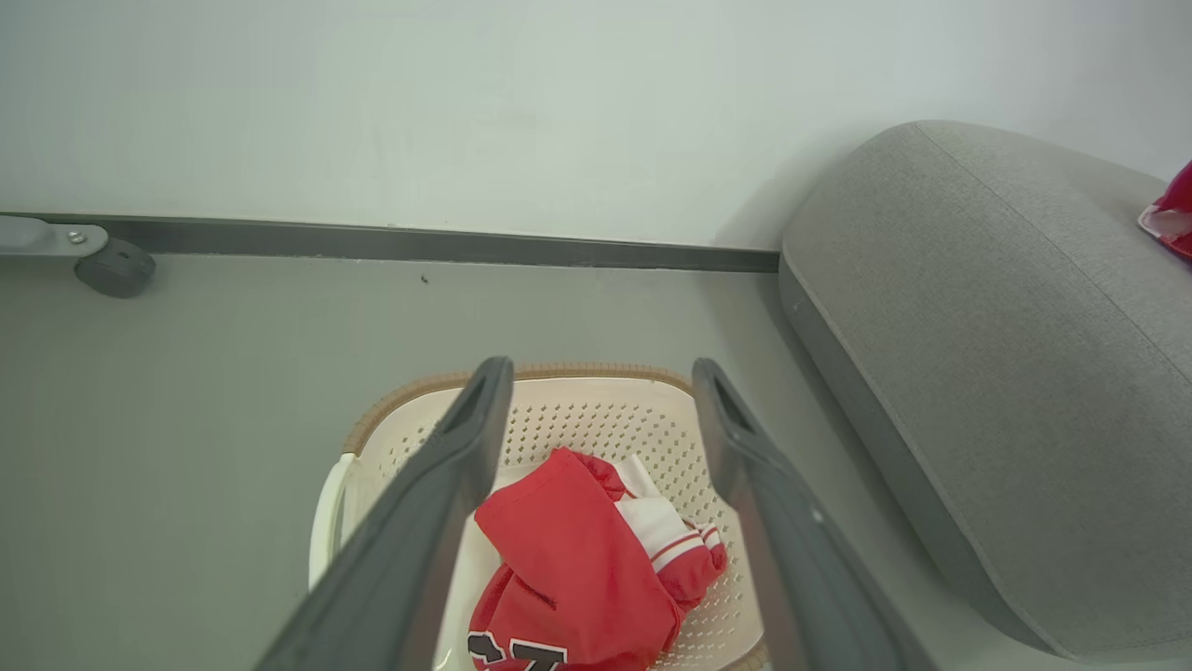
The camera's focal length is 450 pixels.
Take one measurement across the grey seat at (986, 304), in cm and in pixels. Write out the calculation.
Actual size ≈ 51.2 cm
Edge pixels: (986, 128), (986, 617)
Size in pixels = 617 - 128 = 489 px
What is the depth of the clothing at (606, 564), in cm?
36.5
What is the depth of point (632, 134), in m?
0.525
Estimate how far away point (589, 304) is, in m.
0.632
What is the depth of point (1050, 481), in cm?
36.5
